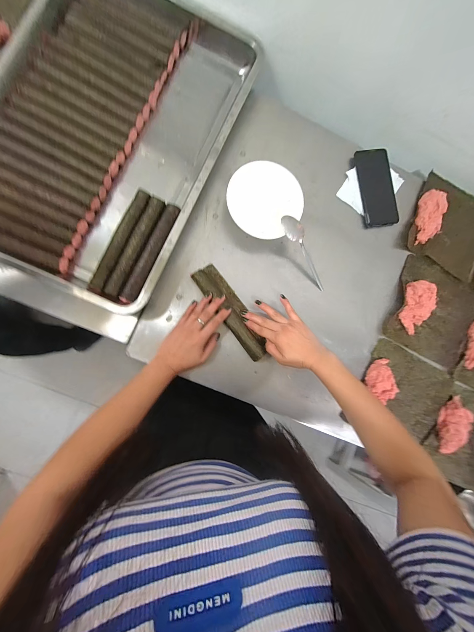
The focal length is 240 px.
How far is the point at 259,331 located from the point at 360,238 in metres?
0.313

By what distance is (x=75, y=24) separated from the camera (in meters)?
0.441

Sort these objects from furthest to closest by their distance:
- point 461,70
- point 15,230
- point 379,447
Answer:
point 461,70, point 15,230, point 379,447

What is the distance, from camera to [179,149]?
482mm

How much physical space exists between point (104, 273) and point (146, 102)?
33.1 centimetres

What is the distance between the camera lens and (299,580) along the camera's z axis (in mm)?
151

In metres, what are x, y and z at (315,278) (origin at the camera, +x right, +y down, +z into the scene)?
(0.163, -0.078, 0.504)

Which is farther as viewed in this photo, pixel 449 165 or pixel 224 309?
pixel 449 165

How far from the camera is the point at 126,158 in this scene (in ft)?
1.528

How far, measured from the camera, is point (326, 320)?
0.512m

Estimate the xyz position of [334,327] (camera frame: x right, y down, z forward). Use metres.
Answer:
(0.206, 0.024, 0.513)

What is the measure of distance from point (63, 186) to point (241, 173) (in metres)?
0.315

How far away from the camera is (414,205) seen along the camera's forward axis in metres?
0.544

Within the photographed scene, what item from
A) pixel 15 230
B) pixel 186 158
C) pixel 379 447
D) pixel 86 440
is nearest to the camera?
pixel 86 440

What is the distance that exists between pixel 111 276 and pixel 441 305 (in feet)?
2.263

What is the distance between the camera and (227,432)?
0.555m

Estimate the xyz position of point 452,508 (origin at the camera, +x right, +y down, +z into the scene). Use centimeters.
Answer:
(22.4, 20.0, 25.3)

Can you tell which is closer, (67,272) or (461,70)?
(67,272)

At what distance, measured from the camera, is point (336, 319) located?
0.514 meters

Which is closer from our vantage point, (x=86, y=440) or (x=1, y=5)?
(x=86, y=440)

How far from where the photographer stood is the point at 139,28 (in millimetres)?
457

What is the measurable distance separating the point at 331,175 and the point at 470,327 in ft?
1.492

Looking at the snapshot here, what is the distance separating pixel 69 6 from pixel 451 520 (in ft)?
3.105
